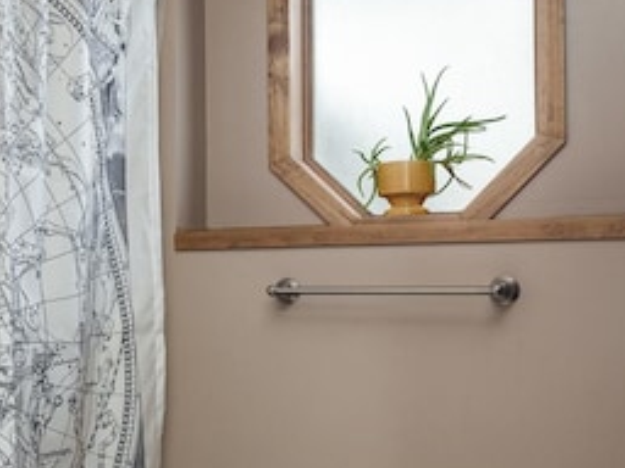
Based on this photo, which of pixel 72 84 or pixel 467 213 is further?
pixel 467 213

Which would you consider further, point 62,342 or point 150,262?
point 150,262

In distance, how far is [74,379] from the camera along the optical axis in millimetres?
1675

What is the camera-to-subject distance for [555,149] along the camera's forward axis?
1.99 metres

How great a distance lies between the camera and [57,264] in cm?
164

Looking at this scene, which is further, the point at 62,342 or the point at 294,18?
the point at 294,18

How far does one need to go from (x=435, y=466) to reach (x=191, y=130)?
37.3 inches

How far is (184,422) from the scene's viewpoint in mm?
2008

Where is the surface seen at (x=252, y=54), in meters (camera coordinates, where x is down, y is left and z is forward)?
(-0.43, 0.15, 2.18)

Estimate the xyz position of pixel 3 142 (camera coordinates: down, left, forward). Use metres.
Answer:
(-0.16, 0.53, 1.48)

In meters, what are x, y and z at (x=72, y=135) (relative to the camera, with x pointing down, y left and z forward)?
(-0.20, 0.47, 1.70)

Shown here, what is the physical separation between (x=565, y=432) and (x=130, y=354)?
869 millimetres

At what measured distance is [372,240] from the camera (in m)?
1.89

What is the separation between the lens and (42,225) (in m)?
1.60

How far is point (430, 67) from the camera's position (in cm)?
216

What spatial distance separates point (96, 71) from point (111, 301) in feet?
1.56

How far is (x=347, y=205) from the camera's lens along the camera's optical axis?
2.11 meters

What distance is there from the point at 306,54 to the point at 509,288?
0.79 metres

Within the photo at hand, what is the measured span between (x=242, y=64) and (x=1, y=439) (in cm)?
113

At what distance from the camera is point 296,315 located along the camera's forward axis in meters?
1.94

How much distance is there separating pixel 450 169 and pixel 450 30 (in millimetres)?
321
